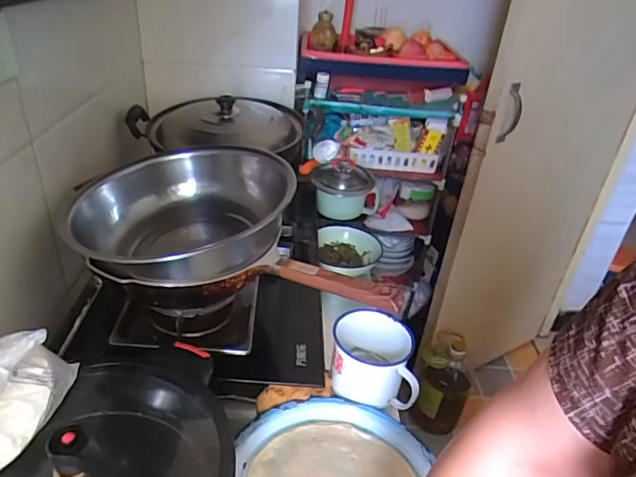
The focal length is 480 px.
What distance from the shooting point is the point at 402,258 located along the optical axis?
151.1 cm

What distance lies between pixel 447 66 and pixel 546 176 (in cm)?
53.4

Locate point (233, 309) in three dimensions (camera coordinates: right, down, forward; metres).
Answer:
(-0.150, 0.127, 0.837)

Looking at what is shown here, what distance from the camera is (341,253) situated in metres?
1.10

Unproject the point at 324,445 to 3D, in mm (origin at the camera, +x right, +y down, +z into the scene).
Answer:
(9, 310, 716)

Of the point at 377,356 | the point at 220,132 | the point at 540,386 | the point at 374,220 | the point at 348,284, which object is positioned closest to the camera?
the point at 540,386

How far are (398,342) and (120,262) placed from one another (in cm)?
47.9

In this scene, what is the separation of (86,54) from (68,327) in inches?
23.50

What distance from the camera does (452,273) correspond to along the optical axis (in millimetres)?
1467

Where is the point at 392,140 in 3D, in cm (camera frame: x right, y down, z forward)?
(19.2, -25.7, 126.7)

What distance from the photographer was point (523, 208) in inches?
59.52

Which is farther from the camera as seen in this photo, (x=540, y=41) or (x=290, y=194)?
(x=540, y=41)

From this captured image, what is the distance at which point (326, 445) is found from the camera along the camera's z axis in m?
0.72

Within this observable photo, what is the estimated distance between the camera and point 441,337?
4.950 ft

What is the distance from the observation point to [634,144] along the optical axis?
1.60 metres

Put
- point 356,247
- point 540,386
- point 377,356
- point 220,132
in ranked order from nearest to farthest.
point 540,386, point 377,356, point 220,132, point 356,247

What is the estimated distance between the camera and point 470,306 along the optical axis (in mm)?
1640

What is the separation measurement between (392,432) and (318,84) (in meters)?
0.82

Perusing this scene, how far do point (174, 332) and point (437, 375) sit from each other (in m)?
1.02

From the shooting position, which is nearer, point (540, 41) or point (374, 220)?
point (540, 41)

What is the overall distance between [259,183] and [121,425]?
0.45 m

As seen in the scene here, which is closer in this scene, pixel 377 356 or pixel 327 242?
pixel 377 356

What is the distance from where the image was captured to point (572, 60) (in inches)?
50.34
